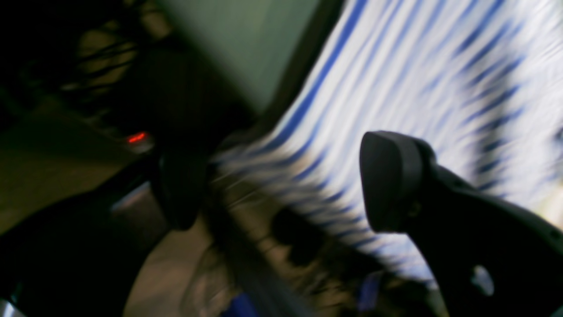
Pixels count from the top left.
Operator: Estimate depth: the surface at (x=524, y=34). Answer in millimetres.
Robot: 245
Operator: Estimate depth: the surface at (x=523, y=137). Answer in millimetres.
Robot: 325
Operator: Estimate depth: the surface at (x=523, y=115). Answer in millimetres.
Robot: 303
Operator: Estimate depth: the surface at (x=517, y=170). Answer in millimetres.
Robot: 354
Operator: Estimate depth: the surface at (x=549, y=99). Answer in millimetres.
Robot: 334
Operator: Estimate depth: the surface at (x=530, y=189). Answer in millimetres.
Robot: 415
